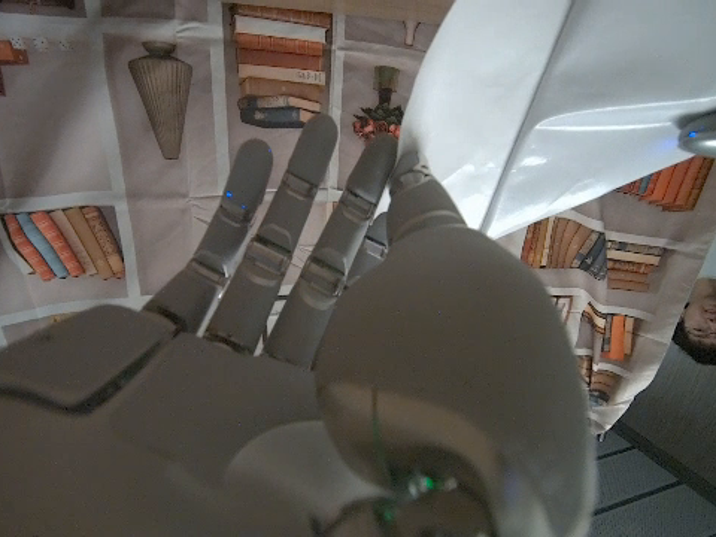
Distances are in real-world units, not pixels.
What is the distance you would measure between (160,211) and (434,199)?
0.501 m

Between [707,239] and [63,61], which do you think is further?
[707,239]

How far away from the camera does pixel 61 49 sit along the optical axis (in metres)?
0.389

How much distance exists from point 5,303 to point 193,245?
28.7 centimetres

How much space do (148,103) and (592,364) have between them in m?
1.069

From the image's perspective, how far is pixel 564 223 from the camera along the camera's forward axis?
0.744m

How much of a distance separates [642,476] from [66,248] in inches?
95.19

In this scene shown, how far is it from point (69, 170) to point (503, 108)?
546mm

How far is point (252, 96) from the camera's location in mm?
479

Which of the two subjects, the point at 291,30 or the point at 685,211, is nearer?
the point at 291,30

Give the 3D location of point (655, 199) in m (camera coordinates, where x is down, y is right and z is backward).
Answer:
(-0.133, 0.621, -0.787)

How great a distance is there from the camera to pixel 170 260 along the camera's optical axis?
1.664 feet

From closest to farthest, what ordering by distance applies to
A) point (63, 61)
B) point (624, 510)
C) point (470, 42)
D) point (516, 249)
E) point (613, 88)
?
point (470, 42) → point (613, 88) → point (63, 61) → point (516, 249) → point (624, 510)

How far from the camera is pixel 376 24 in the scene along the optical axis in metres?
0.508

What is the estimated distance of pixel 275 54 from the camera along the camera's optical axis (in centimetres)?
47.3

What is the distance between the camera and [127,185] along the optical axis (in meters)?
0.457

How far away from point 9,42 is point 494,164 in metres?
0.578

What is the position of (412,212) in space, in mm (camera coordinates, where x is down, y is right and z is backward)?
(-16, 16, -106)

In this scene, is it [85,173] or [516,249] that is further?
[516,249]

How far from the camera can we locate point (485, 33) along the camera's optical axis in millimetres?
116

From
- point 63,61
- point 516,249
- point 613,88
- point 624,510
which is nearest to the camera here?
point 613,88

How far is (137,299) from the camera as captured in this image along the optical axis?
20.01 inches

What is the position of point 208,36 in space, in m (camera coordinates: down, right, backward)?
(-0.291, -0.205, -0.439)
